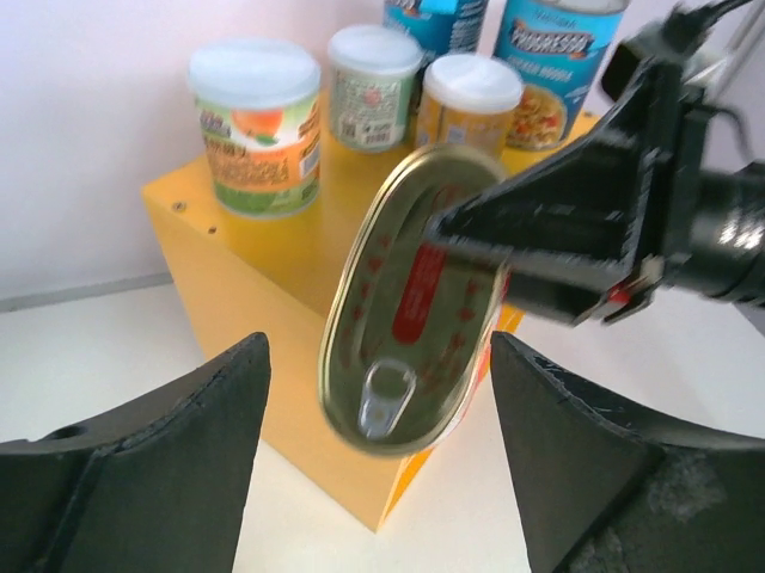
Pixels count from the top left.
Query: Compute the distance along the gripper's forward axis from the finger tips to the tin located at (412,315).
[A] 2cm
[B] 4cm
[C] 3cm
Result: B
Query: Forward gap along the gripper's pointing direction between gripper tips and the yellow can located at (471,90)?
[A] 45cm
[B] 99cm
[C] 21cm
Result: C
Query: How far ahead of your fingertips is the blue Progresso can located at (556,42), counting only the way the gripper faces?
[A] 14cm
[B] 8cm
[C] 26cm
[D] 48cm
Result: C
